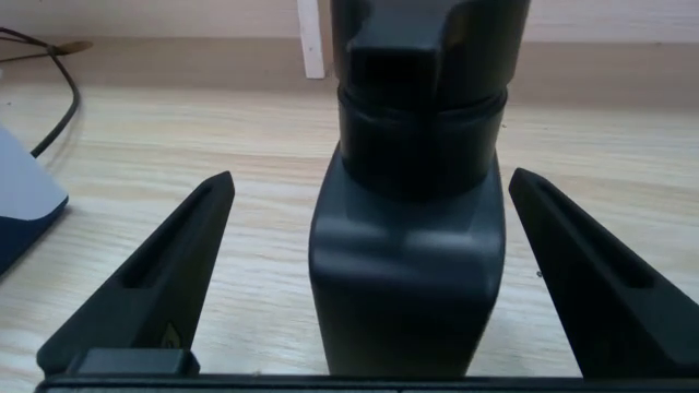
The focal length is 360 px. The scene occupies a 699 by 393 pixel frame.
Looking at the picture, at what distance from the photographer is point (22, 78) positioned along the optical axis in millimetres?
369

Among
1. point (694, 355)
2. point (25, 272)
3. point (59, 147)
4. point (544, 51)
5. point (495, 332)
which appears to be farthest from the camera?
point (544, 51)

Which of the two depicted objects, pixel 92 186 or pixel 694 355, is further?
pixel 92 186

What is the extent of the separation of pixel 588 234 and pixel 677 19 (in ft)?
1.172

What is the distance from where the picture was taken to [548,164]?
21.5 cm

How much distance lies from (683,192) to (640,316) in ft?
0.581

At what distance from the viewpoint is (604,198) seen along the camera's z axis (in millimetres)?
192

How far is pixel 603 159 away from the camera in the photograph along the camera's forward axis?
0.702 feet

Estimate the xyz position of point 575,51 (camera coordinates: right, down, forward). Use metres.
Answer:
(0.207, -0.129, 0.323)

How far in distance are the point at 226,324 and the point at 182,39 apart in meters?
0.384

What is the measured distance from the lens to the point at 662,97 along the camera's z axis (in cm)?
25.8

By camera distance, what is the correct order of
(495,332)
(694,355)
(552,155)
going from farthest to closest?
1. (552,155)
2. (495,332)
3. (694,355)

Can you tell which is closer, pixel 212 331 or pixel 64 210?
pixel 212 331

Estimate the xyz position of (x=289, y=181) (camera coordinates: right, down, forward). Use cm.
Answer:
(-3.6, -0.7, 21.9)

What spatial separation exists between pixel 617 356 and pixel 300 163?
0.189 m

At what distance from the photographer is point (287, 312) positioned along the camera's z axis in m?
0.156

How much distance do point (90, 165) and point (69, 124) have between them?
0.076m

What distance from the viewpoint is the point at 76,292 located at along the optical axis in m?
0.171

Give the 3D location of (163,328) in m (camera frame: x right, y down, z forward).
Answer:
(-0.038, 0.028, 0.073)

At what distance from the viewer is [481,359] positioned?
0.448ft

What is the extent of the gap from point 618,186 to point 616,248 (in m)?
0.145

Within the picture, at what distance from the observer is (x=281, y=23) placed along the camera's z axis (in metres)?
0.392
